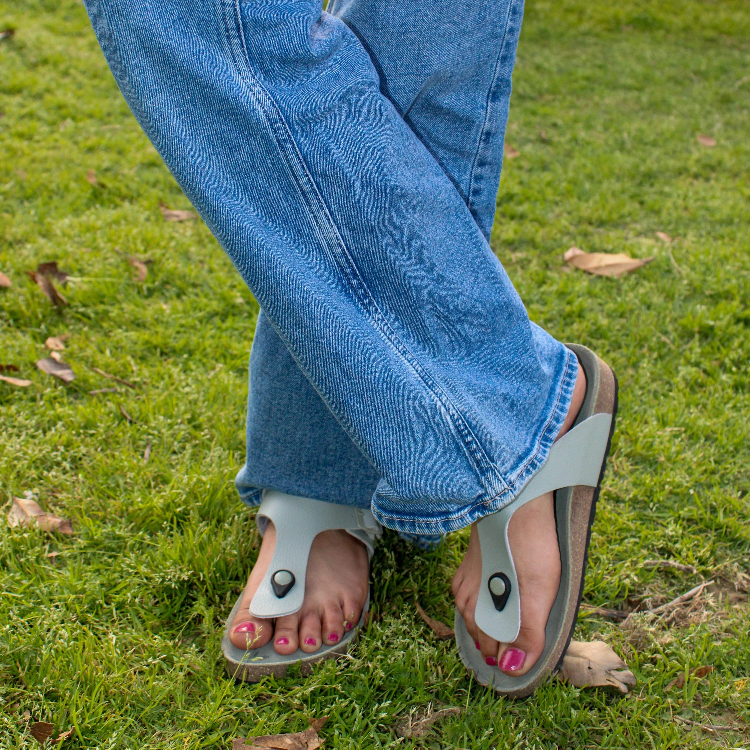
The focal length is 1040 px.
Prompt: Please report the distance between the lens and the sandal at 571,524. [centimeters] Number only.
Response: 67.7

Prompt: Where along the depth axis is the thong sandal strap at 494,526, counting from the camera? [centimeters] Number only.
Response: 63.2

